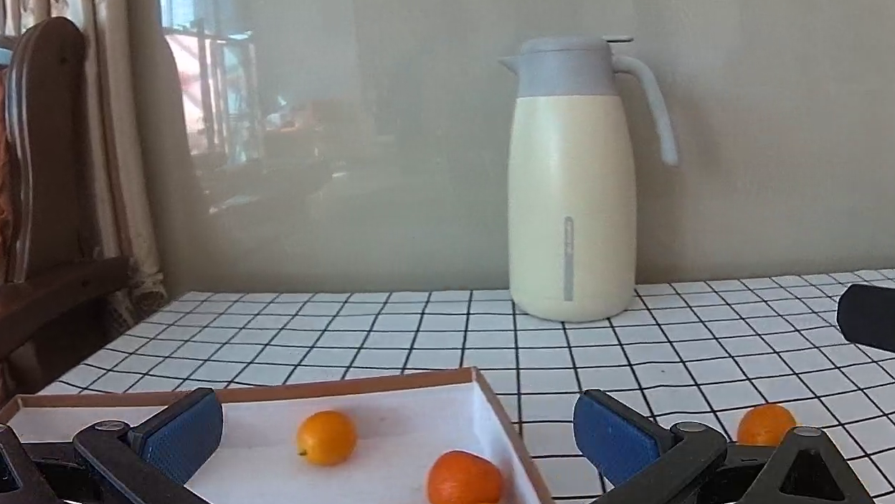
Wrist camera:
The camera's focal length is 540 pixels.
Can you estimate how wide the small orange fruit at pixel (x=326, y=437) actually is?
3.6 cm
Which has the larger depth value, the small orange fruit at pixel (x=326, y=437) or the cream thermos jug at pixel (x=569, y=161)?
the cream thermos jug
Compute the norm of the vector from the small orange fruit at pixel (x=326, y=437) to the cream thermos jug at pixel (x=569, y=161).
32.1 cm
